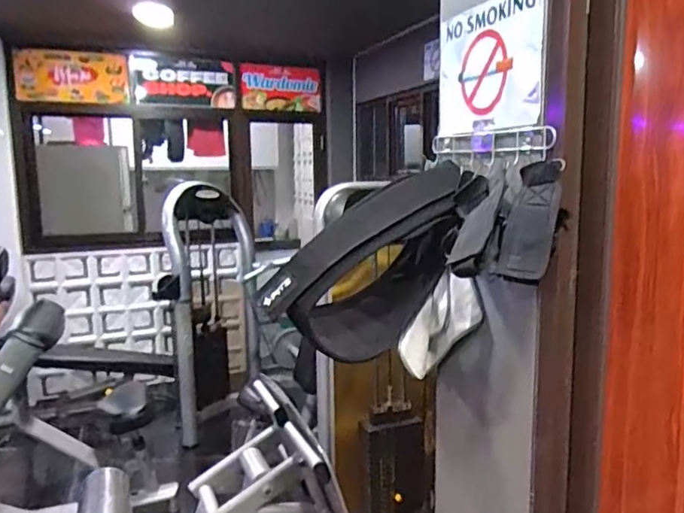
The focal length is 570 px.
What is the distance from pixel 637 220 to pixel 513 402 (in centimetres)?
36.5

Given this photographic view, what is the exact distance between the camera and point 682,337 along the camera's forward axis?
0.68 metres

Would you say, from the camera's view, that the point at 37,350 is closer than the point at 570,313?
No

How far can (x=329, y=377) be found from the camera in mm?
2133

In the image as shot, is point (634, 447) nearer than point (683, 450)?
No

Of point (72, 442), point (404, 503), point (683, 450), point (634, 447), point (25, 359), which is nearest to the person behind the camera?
point (683, 450)

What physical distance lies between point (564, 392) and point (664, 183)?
35.1 centimetres

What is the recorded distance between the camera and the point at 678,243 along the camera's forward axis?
67.6 centimetres

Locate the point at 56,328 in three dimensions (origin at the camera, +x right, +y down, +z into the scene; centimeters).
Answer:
(-111.4, 28.1, 231.4)

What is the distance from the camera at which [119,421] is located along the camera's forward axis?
235.3cm

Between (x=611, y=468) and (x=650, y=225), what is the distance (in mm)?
363

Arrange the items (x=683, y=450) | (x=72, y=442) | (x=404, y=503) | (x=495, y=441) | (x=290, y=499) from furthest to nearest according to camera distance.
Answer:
(x=72, y=442) → (x=404, y=503) → (x=290, y=499) → (x=495, y=441) → (x=683, y=450)

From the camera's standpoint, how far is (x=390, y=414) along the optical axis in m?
2.27

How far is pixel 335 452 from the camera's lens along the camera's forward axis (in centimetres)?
219.6

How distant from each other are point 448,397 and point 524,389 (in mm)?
233

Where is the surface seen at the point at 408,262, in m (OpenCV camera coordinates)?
(0.131, 0.012, 1.105)

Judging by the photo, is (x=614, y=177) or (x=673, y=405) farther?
(x=614, y=177)

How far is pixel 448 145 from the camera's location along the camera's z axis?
1042 millimetres

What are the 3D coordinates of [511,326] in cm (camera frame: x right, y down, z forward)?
(27.7, 11.3, 91.2)

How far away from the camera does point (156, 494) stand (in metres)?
2.42

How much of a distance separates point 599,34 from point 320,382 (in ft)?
5.55

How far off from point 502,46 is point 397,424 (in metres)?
1.70

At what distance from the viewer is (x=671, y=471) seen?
0.71m
